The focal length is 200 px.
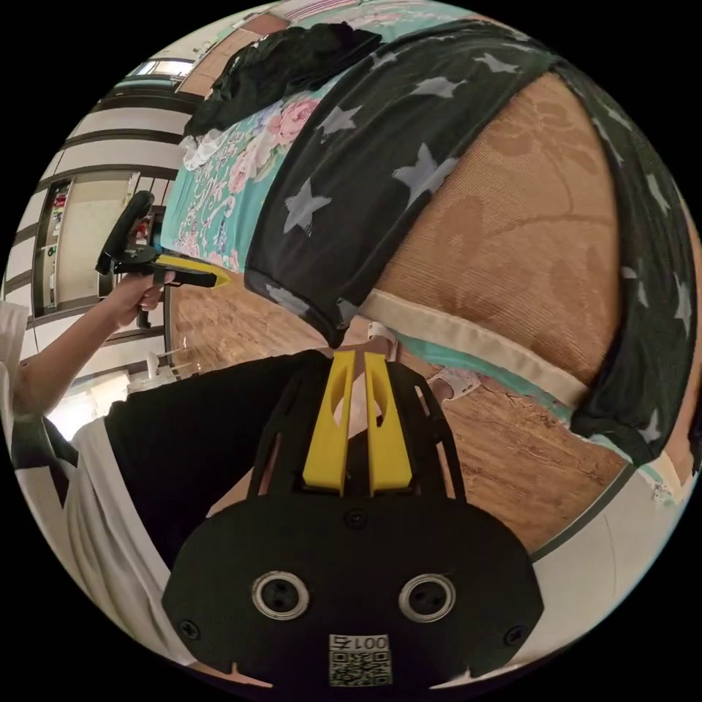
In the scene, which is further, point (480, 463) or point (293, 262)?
point (480, 463)

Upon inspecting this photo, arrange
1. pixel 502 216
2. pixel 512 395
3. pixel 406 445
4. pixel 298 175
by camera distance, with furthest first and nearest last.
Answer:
1. pixel 512 395
2. pixel 298 175
3. pixel 502 216
4. pixel 406 445

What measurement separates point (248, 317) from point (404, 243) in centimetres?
131.2

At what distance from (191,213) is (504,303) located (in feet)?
2.410

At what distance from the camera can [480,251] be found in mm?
135

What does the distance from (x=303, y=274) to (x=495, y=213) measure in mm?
198

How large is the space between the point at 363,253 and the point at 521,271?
0.458 feet

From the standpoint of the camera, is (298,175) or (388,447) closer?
(388,447)

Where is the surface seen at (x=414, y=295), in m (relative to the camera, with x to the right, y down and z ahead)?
(0.055, -0.054, 0.171)

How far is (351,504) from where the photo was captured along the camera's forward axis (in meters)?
0.048

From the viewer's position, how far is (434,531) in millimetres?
40

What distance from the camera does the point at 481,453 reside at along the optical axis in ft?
2.141

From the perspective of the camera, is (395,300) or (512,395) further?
(512,395)

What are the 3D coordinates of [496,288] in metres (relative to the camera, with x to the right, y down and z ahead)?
(0.115, -0.055, 0.135)

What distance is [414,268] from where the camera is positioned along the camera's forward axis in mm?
165

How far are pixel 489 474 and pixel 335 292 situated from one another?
906mm

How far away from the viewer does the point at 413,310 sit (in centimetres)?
17.4

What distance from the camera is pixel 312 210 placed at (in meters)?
0.190

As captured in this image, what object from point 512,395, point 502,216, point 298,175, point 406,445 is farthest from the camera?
point 512,395

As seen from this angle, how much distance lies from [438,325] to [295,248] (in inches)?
6.92

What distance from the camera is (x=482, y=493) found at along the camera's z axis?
0.668 metres

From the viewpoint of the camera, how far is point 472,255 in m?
0.139

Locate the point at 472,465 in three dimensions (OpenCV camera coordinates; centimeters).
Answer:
(48.4, 43.5, 67.9)
